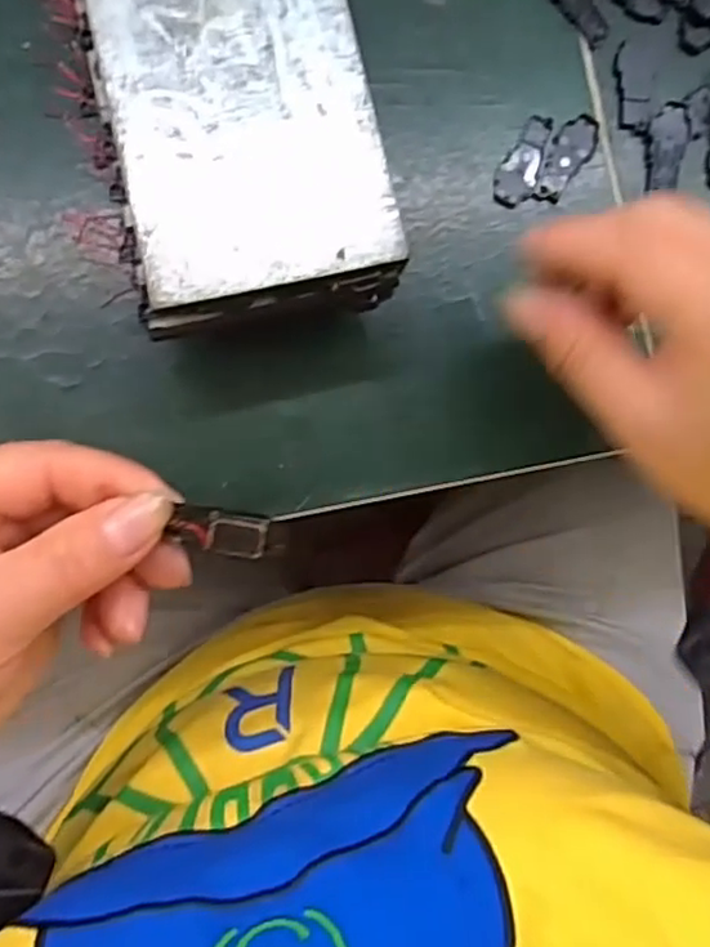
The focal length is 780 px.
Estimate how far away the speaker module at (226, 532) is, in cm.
22.4
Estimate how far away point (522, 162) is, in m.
0.309
